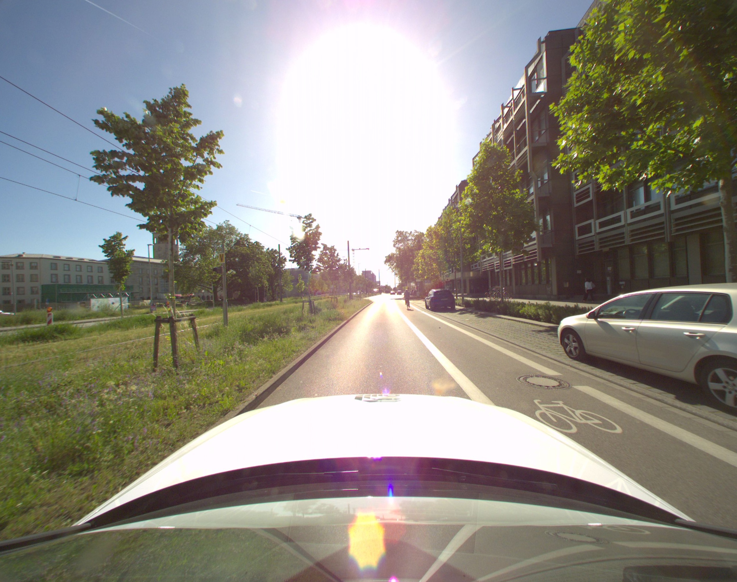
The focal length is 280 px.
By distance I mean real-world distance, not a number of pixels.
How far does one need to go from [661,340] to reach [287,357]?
663cm

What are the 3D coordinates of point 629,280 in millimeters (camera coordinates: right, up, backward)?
(16572, 595, -17855)

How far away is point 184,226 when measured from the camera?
5410 mm

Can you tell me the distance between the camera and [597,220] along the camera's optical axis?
18.9 meters

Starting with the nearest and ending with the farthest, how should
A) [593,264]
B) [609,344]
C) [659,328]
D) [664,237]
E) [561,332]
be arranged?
1. [659,328]
2. [609,344]
3. [561,332]
4. [664,237]
5. [593,264]

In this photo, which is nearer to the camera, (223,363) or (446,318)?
(223,363)

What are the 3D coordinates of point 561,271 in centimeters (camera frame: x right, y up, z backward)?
(1452, 136, -2124)

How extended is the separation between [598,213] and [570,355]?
20.0 m

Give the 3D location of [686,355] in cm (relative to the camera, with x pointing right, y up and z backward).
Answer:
(415, -86, -366)

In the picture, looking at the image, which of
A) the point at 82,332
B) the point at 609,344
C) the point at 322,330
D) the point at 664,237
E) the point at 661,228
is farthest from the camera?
the point at 661,228

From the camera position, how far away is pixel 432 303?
2113 cm

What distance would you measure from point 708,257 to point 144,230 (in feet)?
74.0

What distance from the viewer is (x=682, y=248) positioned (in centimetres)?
1456

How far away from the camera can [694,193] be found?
18.0ft

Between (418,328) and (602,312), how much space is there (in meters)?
7.07

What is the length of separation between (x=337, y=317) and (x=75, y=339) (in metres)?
11.0

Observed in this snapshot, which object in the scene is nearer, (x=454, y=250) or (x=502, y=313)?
(x=502, y=313)

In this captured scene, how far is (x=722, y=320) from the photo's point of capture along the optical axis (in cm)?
333

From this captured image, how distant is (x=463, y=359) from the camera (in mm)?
6299

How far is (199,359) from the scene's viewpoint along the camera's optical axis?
4830 millimetres

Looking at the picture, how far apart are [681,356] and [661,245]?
17.7m

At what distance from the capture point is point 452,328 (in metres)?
11.4
